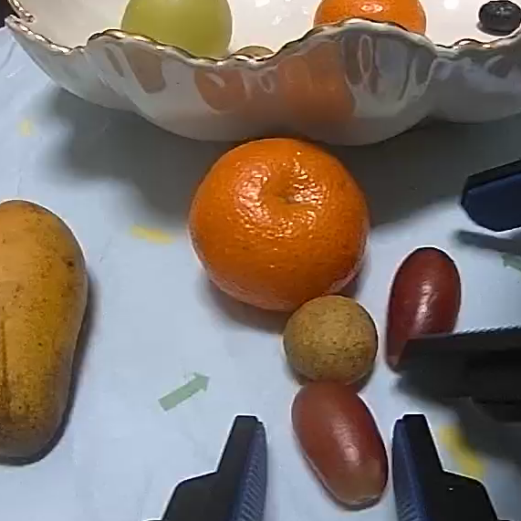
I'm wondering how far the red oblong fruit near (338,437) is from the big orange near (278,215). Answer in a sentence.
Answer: The vector from the big orange near (278,215) to the red oblong fruit near (338,437) has a length of 0.054m.
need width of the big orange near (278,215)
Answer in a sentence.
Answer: Width-wise, the big orange near (278,215) comes in at 0.044m.
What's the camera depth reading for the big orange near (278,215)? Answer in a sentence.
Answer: The camera is separated from the big orange near (278,215) by 0.134m.
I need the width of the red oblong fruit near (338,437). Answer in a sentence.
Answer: Side to side, the width of the red oblong fruit near (338,437) is about 0.016m.
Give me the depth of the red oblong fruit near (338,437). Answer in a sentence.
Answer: The distance between the camera and the red oblong fruit near (338,437) comes out to 0.117m.
